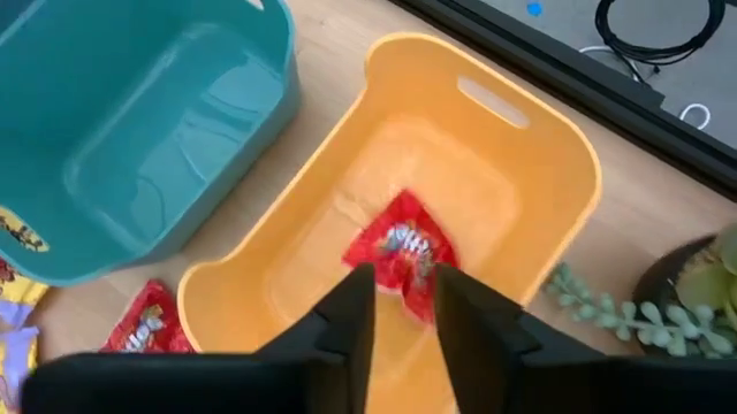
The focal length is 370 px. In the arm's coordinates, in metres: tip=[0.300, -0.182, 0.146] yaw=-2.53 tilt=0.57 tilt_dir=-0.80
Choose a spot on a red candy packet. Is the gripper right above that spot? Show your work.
Red candy packet: at (403, 243)
Spot straight below the gripper: (405, 280)
Error right in the image ≈ -0.001 m
Error up in the image ≈ 0.024 m
Image right, in the arm's axes = (cos(yaw), sin(yaw)) = (cos(-2.53), sin(-2.53)) = (-0.819, -0.574)
Image up, in the arm's axes = (-sin(yaw), cos(yaw)) = (0.574, -0.819)
Move = error right * image right + error up * image up = -0.001 * (-0.819, -0.574) + 0.024 * (0.574, -0.819) = (0.015, -0.019) m
New position = tip + move = (0.300, -0.182) + (0.015, -0.019) = (0.315, -0.201) m
Distance to move = sqrt(0.015^2 + (-0.019)^2) = 0.024 m
Lined up (within 0.02 m)? 0.024 >= 0.02, so no
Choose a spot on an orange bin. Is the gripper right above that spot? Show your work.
Orange bin: at (500, 171)
Spot straight below the gripper: (405, 280)
Error right in the image ≈ 0.066 m
Error up in the image ≈ 0.073 m
Image right, in the arm's axes = (cos(yaw), sin(yaw)) = (cos(-2.53), sin(-2.53)) = (-0.819, -0.574)
Image up, in the arm's axes = (-sin(yaw), cos(yaw)) = (0.574, -0.819)
Move = error right * image right + error up * image up = 0.066 * (-0.819, -0.574) + 0.073 * (0.574, -0.819) = (-0.012, -0.098) m
New position = tip + move = (0.300, -0.182) + (-0.012, -0.098) = (0.288, -0.280) m
Distance to move = sqrt((-0.012)^2 + (-0.098)^2) = 0.099 m
Lined up (within 0.02 m)? 0.099 >= 0.02, so no
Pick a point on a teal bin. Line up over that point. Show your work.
Teal bin: at (150, 84)
Spot straight below the gripper: (405, 280)
Error right in the image ≈ -0.196 m
Error up in the image ≈ 0.151 m
Image right, in the arm's axes = (cos(yaw), sin(yaw)) = (cos(-2.53), sin(-2.53)) = (-0.819, -0.574)
Image up, in the arm's axes = (-sin(yaw), cos(yaw)) = (0.574, -0.819)
Move = error right * image right + error up * image up = -0.196 * (-0.819, -0.574) + 0.151 * (0.574, -0.819) = (0.247, -0.011) m
New position = tip + move = (0.300, -0.182) + (0.247, -0.011) = (0.547, -0.193) m
Distance to move = sqrt(0.247^2 + (-0.011)^2) = 0.247 m
Lined up before moving (within 0.02 m)? 0.247 >= 0.02, so no
